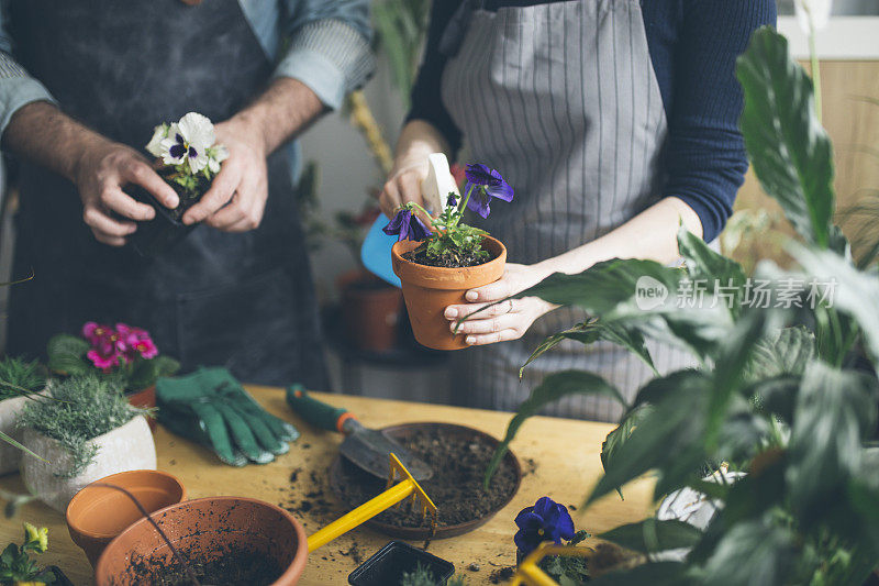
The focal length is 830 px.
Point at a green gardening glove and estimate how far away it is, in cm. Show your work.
Pixel: (222, 417)
Edges: (156, 385), (289, 450)
Apparent size = √((289 - 156)² + (450 - 385)²) = 148 px
Actual size ≈ 19.4 cm
Distance from the camera = focal length × actual size / apparent size = 830 × 19.4 / 148 = 108.8 cm
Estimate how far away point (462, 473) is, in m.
1.011
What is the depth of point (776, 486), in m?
0.607
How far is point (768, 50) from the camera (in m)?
0.671
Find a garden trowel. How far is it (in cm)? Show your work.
Pixel: (355, 435)
Edges: (287, 394), (425, 479)
Apparent size = √((425 - 287)² + (479 - 394)²) = 162 px
Actual size ≈ 20.2 cm
Distance from the camera = focal length × actual size / apparent size = 830 × 20.2 / 162 = 103.5 cm
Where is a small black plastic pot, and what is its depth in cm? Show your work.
Pixel: (156, 227)
Edges: (135, 185), (167, 250)
Apparent size = √((167 - 135)² + (250 - 185)²) = 72 px
Actual size ≈ 9.9 cm
Distance from the camera = focal length × actual size / apparent size = 830 × 9.9 / 72 = 114.1 cm
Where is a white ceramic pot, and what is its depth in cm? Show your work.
Pixel: (104, 463)
Edges: (22, 478), (153, 442)
Apparent size = √((153 - 22)² + (478 - 442)²) = 136 px
Actual size ≈ 15.4 cm
Distance from the camera = focal length × actual size / apparent size = 830 × 15.4 / 136 = 94.0 cm
